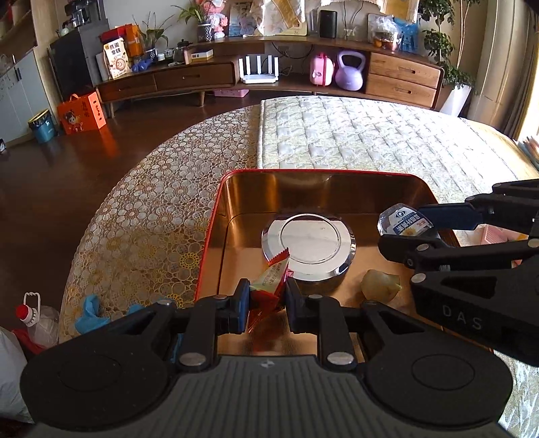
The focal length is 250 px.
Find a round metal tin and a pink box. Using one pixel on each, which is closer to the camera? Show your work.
Round metal tin: at (320, 244), depth ~ 19.1 cm
Pink box: at (225, 93), depth ~ 162.0 cm
Depths: 19.1 < 162.0
Closer: round metal tin
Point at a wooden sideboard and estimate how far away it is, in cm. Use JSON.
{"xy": [395, 76], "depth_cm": 120.8}
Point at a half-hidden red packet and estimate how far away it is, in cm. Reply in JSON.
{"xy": [266, 289], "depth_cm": 14.0}
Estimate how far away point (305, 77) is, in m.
1.517
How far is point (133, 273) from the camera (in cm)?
21.6
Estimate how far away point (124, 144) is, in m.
1.366
